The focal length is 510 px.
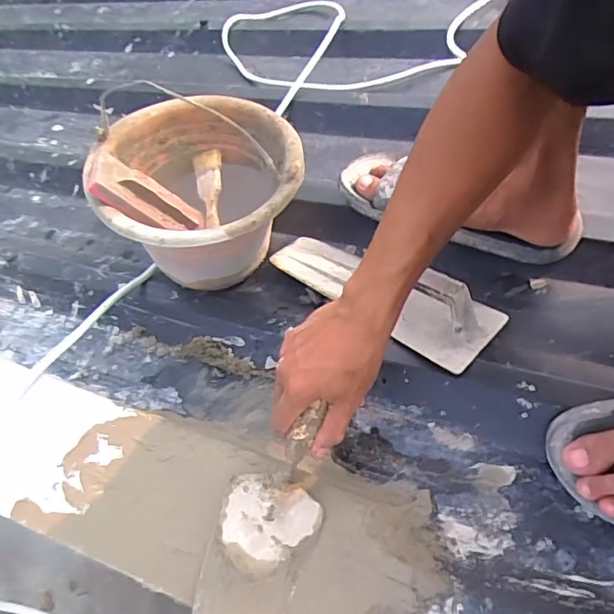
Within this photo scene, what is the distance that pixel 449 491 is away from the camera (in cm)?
50.7

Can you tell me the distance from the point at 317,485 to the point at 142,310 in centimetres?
34.1

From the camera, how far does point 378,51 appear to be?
0.921 metres

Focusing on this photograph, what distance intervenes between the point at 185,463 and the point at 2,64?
117.2cm

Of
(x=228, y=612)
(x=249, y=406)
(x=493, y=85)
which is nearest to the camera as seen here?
(x=493, y=85)

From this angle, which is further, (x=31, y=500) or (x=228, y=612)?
(x=31, y=500)

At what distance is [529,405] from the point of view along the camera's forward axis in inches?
20.28

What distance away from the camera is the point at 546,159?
1.700ft

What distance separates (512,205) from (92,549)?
53.7 cm

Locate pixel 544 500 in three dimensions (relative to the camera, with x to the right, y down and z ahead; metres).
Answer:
(0.220, 0.180, 0.487)

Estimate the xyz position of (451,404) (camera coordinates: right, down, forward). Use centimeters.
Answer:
(15.0, 10.1, 54.2)

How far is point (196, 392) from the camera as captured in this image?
2.050ft

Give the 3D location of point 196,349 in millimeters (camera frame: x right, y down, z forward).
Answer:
(-140, 54, 648)

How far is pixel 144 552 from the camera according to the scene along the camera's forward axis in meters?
0.467

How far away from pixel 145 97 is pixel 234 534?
84.5 centimetres

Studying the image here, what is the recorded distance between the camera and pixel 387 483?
522 millimetres

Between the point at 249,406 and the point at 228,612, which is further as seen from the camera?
the point at 249,406

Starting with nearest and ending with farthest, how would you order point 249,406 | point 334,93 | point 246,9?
point 249,406 < point 334,93 < point 246,9

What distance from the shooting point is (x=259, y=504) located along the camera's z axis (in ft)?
1.549

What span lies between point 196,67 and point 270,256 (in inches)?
21.74

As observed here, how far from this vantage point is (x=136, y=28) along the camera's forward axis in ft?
3.736

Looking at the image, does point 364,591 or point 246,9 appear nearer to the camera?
point 364,591

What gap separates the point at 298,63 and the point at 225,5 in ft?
1.048
